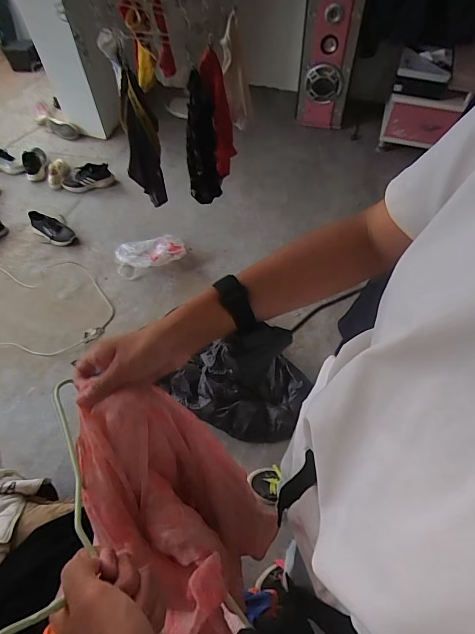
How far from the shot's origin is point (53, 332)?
5.149ft

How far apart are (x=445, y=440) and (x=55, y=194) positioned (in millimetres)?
2222

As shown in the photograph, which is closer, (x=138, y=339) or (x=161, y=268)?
(x=138, y=339)

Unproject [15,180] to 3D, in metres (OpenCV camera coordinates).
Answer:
(-1.201, -0.738, 2.008)

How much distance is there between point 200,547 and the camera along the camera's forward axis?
35.6cm

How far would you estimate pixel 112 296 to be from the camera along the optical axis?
5.509 ft

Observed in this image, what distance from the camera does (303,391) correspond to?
1.38 metres

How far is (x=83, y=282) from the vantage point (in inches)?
67.65

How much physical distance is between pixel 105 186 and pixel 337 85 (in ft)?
4.54

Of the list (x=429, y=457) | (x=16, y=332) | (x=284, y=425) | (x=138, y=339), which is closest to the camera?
(x=429, y=457)

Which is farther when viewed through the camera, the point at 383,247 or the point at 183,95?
the point at 183,95

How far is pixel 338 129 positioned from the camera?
227.8 cm

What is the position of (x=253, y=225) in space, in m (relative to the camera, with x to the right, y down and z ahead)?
(0.082, -0.479, 1.955)

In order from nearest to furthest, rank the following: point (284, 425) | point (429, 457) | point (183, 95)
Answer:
point (429, 457)
point (284, 425)
point (183, 95)

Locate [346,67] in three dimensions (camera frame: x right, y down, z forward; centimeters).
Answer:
(57.5, -130.8, 194.8)

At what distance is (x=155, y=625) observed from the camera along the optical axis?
0.26m

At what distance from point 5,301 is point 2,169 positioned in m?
0.88

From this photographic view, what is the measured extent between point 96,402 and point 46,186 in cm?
207.9

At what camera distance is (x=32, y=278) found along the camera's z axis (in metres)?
1.69

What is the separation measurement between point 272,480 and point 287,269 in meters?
1.02

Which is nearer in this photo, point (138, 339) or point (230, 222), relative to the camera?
point (138, 339)

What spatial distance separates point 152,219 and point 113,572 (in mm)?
1776

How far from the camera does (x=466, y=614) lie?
14.5cm
